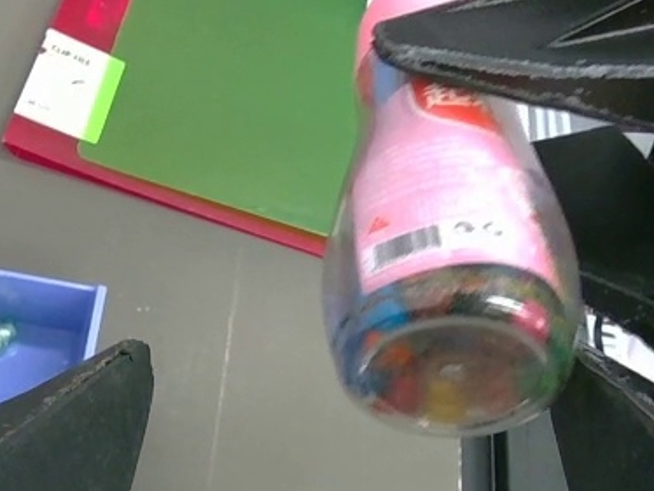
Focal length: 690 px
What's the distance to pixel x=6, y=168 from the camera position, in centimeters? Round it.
about 44 centimeters
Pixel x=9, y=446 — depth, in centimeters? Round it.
about 9 centimeters
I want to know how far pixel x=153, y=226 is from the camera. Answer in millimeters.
about 466 millimeters
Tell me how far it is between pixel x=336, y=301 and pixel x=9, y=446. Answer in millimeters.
about 58 millimeters
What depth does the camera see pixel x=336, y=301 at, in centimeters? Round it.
about 12 centimeters
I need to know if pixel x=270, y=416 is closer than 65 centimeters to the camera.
yes
